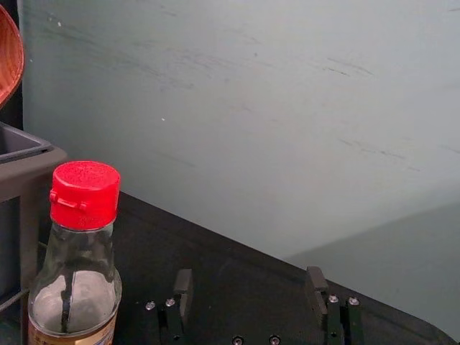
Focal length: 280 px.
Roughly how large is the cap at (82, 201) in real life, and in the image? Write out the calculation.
Physical span ≈ 3.3 cm
Edges: (79, 230), (88, 161)
Apparent span = sqrt((88 - 79)^2 + (230 - 161)^2) = 70 px
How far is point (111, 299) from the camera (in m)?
0.156
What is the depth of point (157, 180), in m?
0.755
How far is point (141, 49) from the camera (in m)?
0.654
